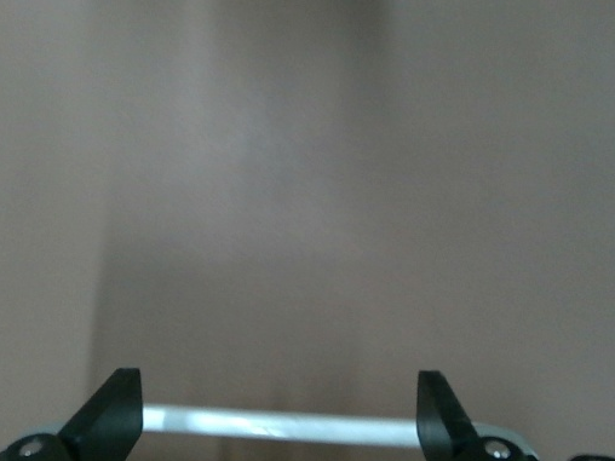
Query: Could you tell me how far apart the spot at (588, 280) and the spot at (478, 269) really are?
Result: Approximately 2.8 in.
Query: How far is the spot at (478, 269) from me, looking through this camera?
Result: 12.2 in or so.
Query: please estimate depth for the spot at (33, 15)
Result: I'd say 13.5 in.
Query: the spot at (588, 280) further than 20 in from cam
Yes or no?
Result: no
Query: distance camera the spot at (363, 107)
Result: 12.8 in.
Query: What is the distance between the camera and the spot at (470, 401)?
Result: 11.9 in from the camera.
Query: How far off is the spot at (72, 248) from whoever took this picture?
Result: About 12.7 in.
Query: Please compute the straight-line distance between the spot at (82, 78) and the spot at (470, 401).
Result: roughly 13.7 in
